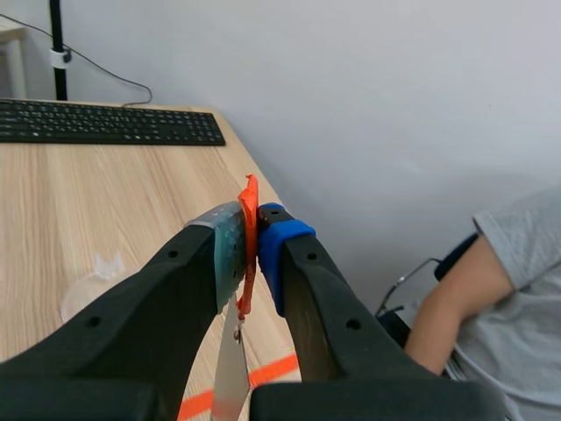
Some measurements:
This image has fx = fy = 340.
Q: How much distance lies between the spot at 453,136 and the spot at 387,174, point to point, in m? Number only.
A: 0.177
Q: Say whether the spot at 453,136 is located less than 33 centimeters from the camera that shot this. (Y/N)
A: N
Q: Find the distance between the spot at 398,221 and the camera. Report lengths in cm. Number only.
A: 96.2
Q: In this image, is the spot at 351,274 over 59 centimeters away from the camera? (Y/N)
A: Y
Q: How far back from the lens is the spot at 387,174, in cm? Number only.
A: 88.7
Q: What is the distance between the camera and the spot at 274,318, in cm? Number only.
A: 50.6
